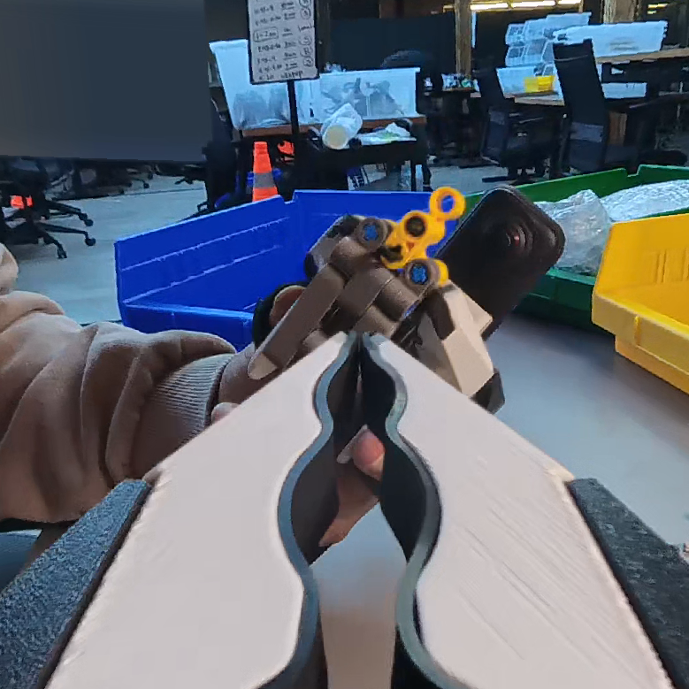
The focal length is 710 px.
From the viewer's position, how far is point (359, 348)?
0.130m

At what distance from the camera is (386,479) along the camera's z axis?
4.25 inches

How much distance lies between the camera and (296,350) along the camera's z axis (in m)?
0.219

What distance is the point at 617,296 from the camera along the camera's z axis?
1.833ft
